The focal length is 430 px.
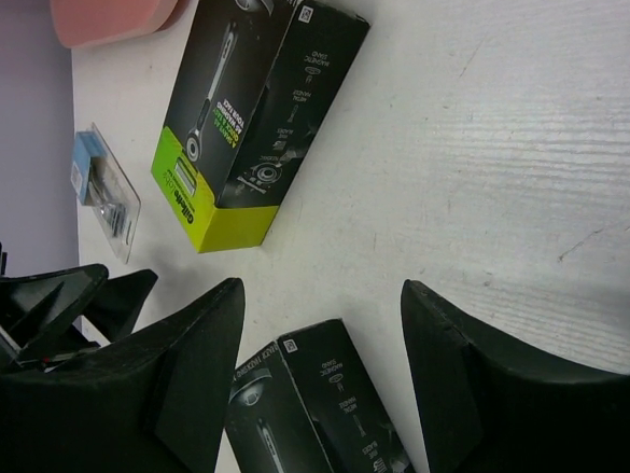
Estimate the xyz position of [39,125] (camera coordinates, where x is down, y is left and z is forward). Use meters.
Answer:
(-0.177, 0.439, 0.673)

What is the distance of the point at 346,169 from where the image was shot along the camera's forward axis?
0.872 feet

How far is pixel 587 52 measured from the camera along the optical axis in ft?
0.55

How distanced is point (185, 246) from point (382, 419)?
265 mm

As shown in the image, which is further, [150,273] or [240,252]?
[150,273]

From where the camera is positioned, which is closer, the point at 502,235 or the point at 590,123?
the point at 590,123

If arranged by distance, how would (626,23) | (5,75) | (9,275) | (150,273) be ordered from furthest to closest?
(9,275) → (5,75) → (150,273) → (626,23)

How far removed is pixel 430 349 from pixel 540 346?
0.11 metres

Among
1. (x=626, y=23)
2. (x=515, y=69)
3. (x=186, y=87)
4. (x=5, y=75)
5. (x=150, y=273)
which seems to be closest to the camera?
(x=626, y=23)

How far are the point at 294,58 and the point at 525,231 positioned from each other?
0.15 meters

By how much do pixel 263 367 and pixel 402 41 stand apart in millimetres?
202

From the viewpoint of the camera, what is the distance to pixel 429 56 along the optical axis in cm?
21.7

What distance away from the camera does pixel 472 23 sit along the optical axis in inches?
7.85

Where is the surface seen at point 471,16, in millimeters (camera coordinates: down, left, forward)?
(-106, -75, 199)

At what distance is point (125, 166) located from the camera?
0.53 m

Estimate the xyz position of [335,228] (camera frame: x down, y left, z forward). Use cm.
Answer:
(-0.5, -1.3, 27.7)

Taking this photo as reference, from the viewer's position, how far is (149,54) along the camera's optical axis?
45.6 centimetres

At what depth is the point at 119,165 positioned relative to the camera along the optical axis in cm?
54.3

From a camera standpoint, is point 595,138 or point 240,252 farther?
point 240,252

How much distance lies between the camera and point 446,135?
0.21 m

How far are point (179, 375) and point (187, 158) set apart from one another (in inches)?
9.40

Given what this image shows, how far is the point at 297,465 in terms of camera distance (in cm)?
23.9

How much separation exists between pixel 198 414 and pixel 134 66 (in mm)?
488
